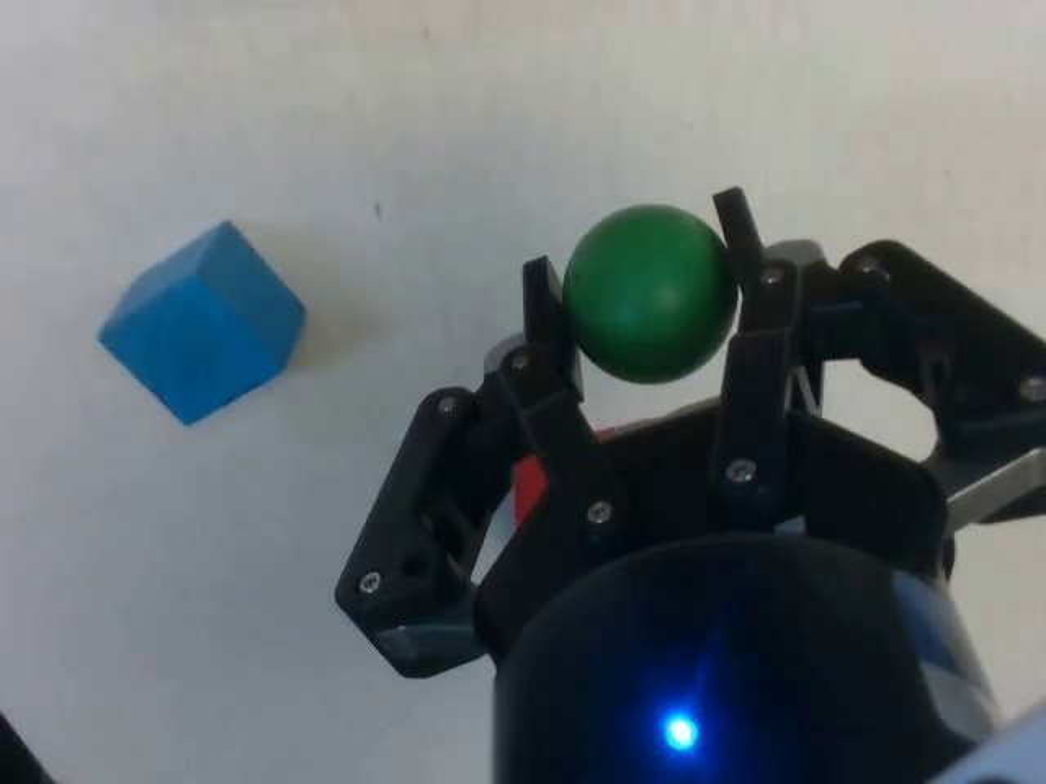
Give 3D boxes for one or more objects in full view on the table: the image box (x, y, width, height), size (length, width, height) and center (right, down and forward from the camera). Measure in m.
1. blue cube: [98, 222, 206, 203], [0.051, 0.051, 0.051], [-0.123, -0.030, 0.392] m

